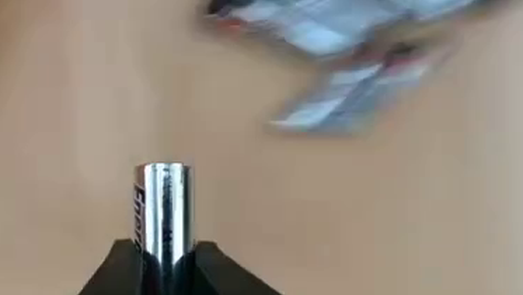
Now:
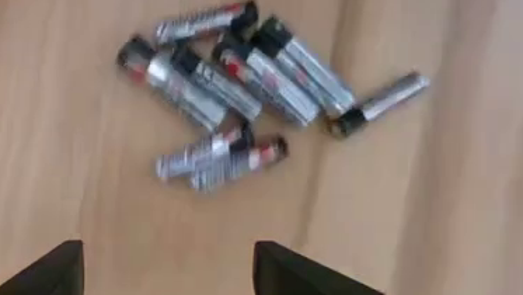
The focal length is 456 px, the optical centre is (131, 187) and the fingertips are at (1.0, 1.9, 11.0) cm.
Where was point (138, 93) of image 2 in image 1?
[231, 46]
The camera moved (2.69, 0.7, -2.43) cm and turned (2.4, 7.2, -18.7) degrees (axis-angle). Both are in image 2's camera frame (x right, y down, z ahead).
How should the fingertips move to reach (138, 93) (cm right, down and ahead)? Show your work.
In image 1: (231, 46)
Lens distortion: small
With the camera's turn undone = (231, 46) rotated by (-2.4, -7.2, 18.7) degrees = (208, 98)
Disparity in x = 208 - 138 = 70 px
Pixels from centre = 208 - 131 = 77 px
Depth = (focal length * move right - pixels from centre * move ahead) / disparity = (456 * 2.69 - 77 * (-2.43)) / 70 = (1226.64 - (-187.11)) / 70 = 1413.75 / 70 = 20.2 cm
Right of the camera = (x - centre x) * depth / focal length = (138 - 131) * 20.2 / 456 = 0.3 cm
Down from the camera = (y - centre y) * depth / focal length = (93 - 187) * 20.2 / 456 = -4.2 cm
From the fingertips = (right, down, depth) - fingertips = (0.3, -4.2, 20.2) - (1.0, 1.9, 11.0) = (-0.7, -6.1, 9.2) cm
Would closing now pinch that exact spot? no
